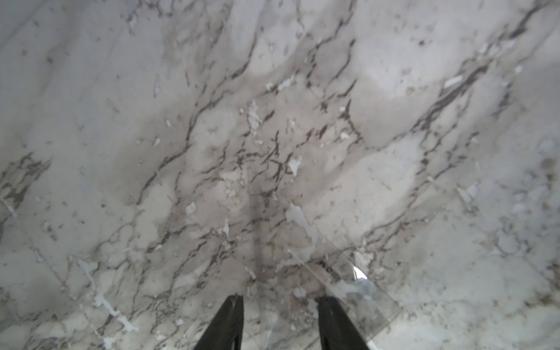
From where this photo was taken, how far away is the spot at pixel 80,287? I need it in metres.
The spot at pixel 80,287 sits about 0.108 metres away.
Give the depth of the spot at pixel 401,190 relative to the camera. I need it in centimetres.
It's 8.7 centimetres away.
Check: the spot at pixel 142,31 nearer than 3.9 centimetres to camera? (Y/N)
N
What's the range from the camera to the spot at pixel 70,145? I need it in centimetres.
It's about 9.8 centimetres away.
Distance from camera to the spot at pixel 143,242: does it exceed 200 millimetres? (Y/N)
N
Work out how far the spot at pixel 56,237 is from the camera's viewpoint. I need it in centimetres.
Maybe 10.5 centimetres.
